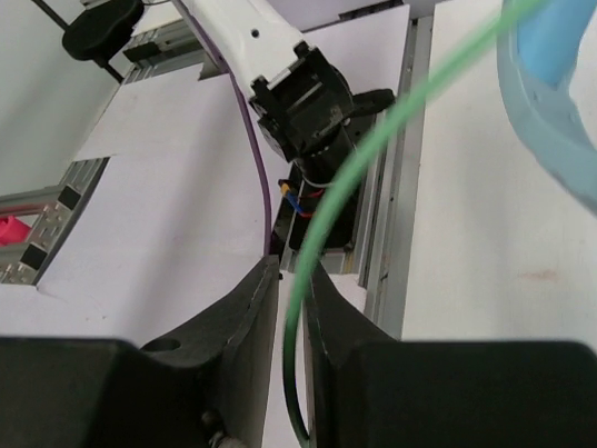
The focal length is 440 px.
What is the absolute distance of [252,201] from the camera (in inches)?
20.71

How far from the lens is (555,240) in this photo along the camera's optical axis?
0.338 meters

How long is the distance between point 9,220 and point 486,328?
0.758 m

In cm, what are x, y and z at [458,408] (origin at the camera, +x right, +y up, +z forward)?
(1.2, -1.3, 3.1)

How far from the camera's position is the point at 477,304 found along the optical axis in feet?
1.111

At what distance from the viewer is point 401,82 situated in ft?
1.732

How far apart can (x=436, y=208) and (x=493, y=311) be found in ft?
0.368

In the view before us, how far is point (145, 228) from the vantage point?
0.593 meters

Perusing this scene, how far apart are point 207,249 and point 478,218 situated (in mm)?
300

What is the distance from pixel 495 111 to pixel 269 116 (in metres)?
0.234

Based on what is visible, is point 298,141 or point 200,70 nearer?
point 298,141

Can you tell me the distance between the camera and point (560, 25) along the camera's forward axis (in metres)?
0.154

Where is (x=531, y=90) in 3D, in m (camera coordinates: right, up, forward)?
(0.083, 0.047, 0.151)

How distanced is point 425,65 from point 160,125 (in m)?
0.442

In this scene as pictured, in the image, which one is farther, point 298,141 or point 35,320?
point 35,320

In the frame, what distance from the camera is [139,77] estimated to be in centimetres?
89.1

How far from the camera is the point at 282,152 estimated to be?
1.313ft

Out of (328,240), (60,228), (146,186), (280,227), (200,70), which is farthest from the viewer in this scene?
(200,70)

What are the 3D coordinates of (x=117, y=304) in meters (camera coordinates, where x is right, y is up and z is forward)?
(-0.220, -0.097, 0.532)

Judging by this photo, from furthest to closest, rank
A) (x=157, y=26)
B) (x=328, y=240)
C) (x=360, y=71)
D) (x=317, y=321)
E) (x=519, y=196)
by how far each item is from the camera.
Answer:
(x=157, y=26) > (x=360, y=71) > (x=328, y=240) > (x=519, y=196) > (x=317, y=321)

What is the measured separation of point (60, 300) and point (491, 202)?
21.49 inches

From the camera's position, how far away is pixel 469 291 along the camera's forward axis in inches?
13.68

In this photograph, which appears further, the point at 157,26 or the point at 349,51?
the point at 157,26
